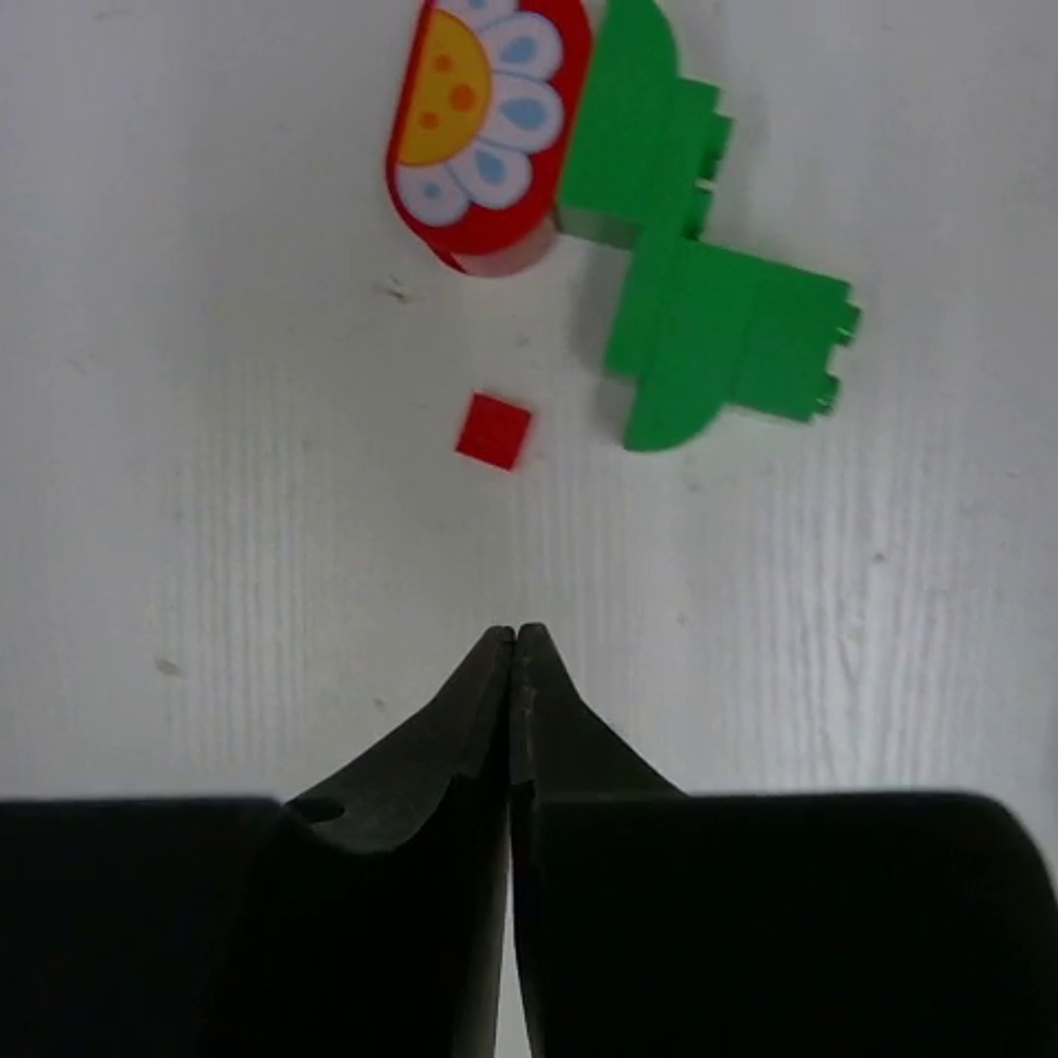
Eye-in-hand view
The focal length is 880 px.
**Question:** Is less or more of the green legos found on the photo's right half than on its left half?
**Answer:** more

**Question:** Which would survive longer if the image were gradually cropped from the right: the green legos or the tiny red brick at (490, 430)?
**Answer:** the tiny red brick

